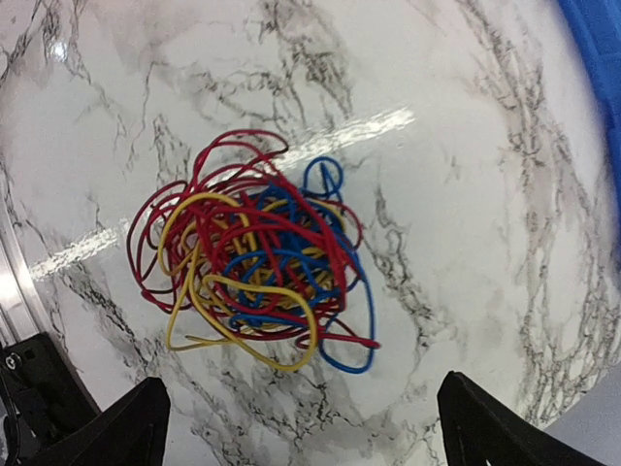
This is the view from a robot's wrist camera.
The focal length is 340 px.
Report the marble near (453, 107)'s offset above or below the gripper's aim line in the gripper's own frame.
0.076 meters up
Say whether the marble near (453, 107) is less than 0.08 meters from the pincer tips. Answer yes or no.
no
